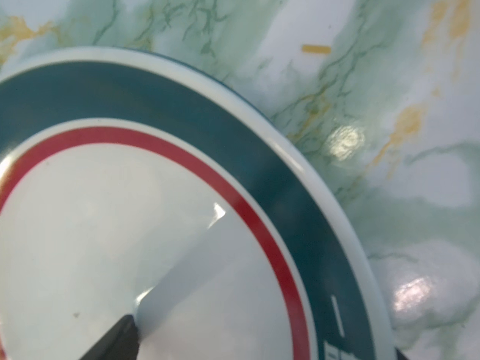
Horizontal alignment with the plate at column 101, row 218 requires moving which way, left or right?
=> Left
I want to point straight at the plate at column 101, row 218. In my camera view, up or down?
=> Up
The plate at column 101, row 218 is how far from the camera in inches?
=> 3.8 in
